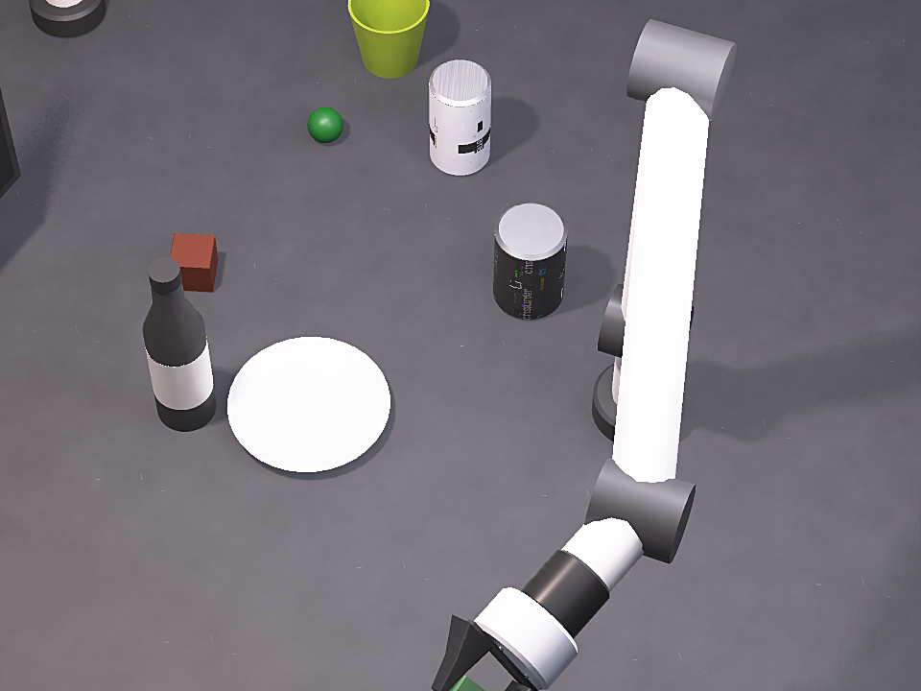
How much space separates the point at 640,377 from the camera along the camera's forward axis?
1906 mm

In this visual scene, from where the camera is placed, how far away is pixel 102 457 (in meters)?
2.316

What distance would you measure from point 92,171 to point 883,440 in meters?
0.898

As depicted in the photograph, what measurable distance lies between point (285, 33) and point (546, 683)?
3.435 ft

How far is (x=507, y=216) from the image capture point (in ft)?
7.727

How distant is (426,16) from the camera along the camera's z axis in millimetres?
2556

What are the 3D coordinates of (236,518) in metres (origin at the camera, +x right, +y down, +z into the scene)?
(-0.220, 0.170, 2.275)

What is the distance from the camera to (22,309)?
2421mm

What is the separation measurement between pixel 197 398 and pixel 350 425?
0.519 ft

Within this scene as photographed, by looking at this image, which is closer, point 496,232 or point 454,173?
point 496,232

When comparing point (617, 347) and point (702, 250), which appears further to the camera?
point (702, 250)

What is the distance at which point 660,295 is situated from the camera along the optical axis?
1.911 m

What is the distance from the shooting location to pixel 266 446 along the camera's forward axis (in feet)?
7.578

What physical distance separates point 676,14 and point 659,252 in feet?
2.680

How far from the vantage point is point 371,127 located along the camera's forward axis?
2.568 meters

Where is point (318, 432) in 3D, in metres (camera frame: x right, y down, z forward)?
(-0.142, 0.087, 2.329)
